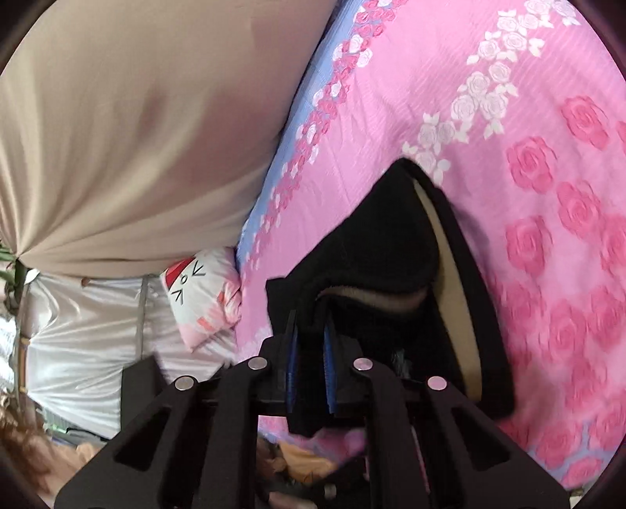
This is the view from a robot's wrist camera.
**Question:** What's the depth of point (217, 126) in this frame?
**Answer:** Approx. 417 mm.

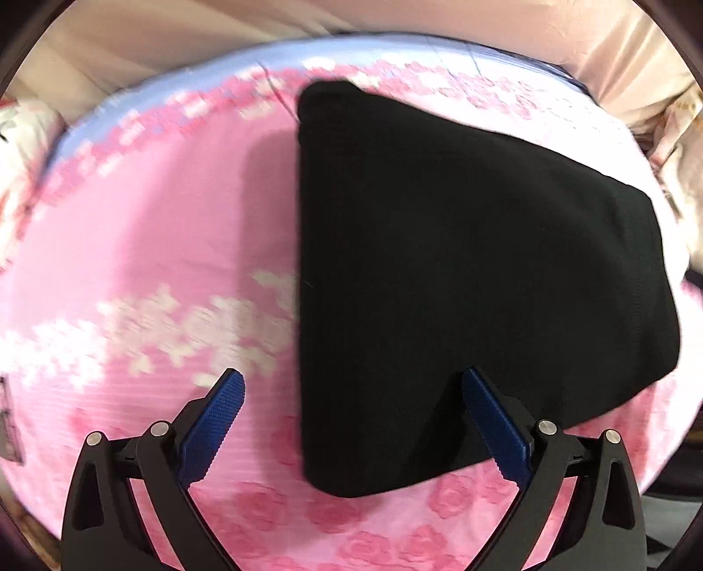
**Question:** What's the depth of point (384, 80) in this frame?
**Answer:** Approx. 237 mm.

